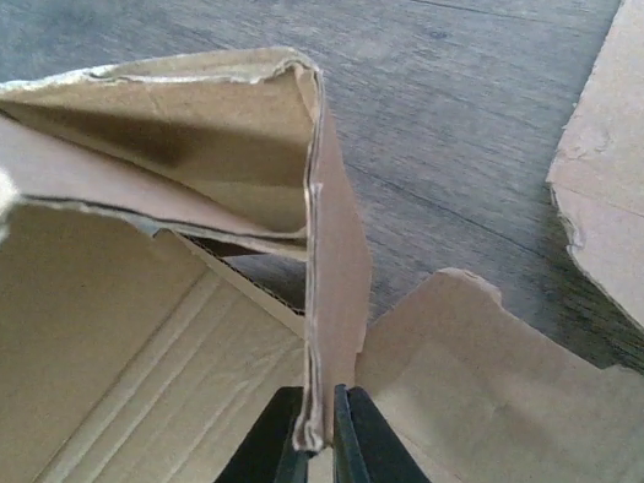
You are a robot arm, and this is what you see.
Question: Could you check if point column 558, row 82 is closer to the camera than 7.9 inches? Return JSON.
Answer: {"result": true}

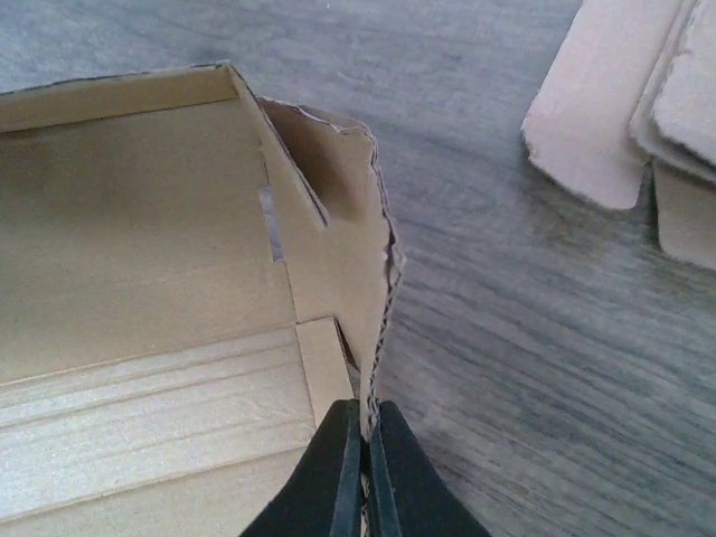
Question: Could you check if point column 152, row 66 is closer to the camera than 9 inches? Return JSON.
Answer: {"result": false}

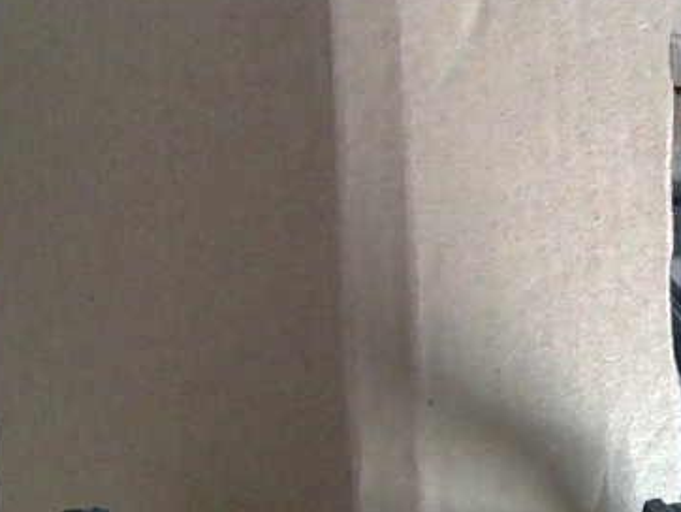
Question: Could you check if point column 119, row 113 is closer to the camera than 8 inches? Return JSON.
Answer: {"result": true}

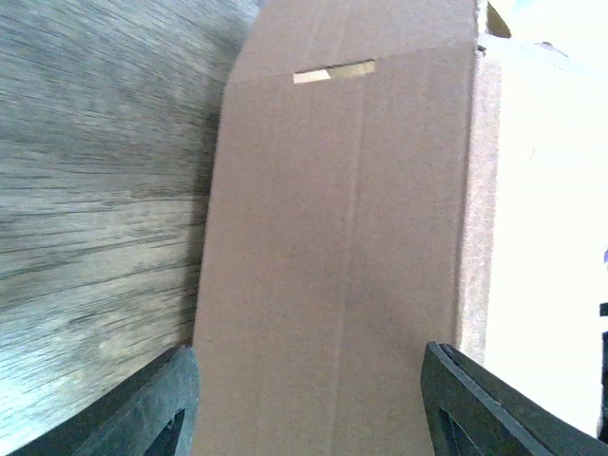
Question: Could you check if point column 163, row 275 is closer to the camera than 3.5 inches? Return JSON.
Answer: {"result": false}

